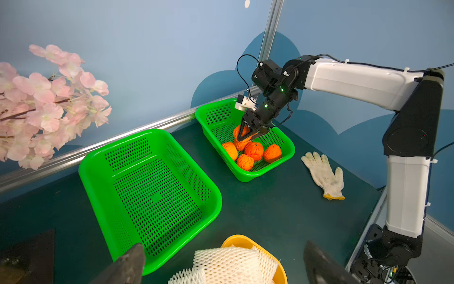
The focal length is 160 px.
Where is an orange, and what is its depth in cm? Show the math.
Position in the image: (254, 148)
Edges: (247, 144), (262, 155)
Size in the image = √((262 − 247)² + (155 − 144)²) = 19 px
Real size ≈ 6.8 cm
Distance = focal length × real size ÷ size in the image = 160 × 6.8 ÷ 19 = 57.3 cm
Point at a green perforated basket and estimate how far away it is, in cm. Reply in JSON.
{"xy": [155, 197], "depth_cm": 48.2}
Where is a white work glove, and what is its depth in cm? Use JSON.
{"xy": [330, 180], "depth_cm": 59.9}
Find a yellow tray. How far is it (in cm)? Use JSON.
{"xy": [240, 241], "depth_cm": 39.6}
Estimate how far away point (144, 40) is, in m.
0.449
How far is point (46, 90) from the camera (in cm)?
27.3
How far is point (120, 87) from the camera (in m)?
0.475
